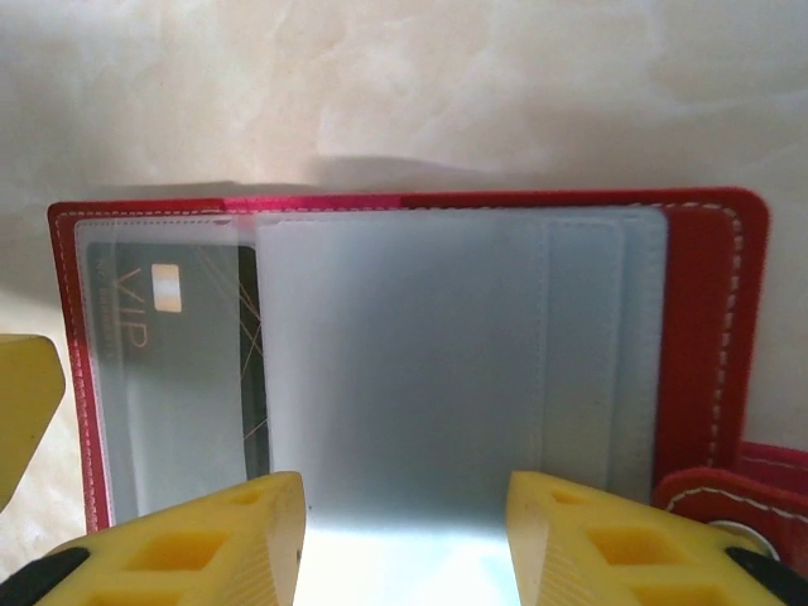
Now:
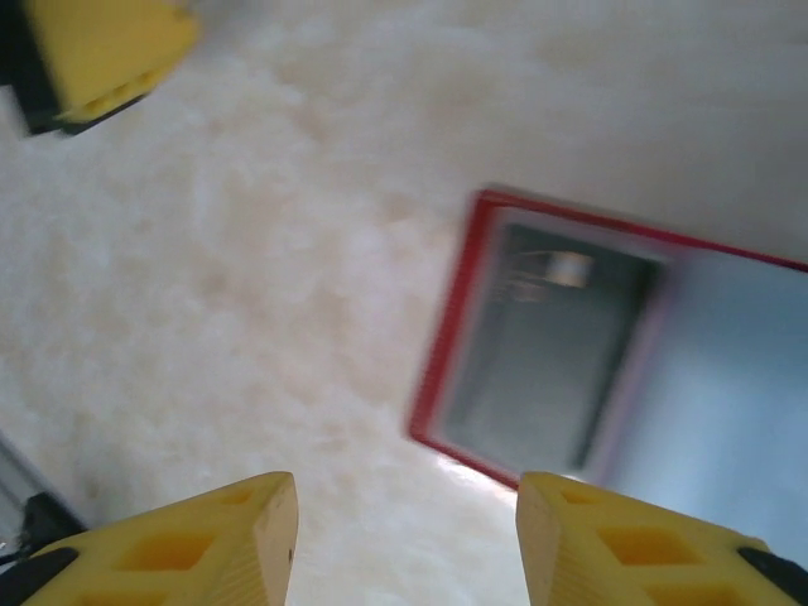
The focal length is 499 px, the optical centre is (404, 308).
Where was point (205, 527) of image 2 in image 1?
on the gripper
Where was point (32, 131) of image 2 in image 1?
out of view
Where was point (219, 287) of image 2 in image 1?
out of view
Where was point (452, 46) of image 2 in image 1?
out of view
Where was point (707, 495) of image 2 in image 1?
hidden
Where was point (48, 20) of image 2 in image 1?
out of view
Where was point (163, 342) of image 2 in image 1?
out of view
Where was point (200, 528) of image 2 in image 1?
on the gripper
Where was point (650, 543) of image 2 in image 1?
on the gripper
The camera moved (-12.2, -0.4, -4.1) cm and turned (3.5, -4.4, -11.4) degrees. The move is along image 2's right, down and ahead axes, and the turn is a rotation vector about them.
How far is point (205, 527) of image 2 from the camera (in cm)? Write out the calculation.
Same point in image 1: it moves with the camera, so can't triangulate
Estimated depth ≈ 7.0 cm
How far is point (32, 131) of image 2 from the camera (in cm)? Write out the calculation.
Same point in image 1: out of view, so can't triangulate
Estimated depth ≈ 18.8 cm
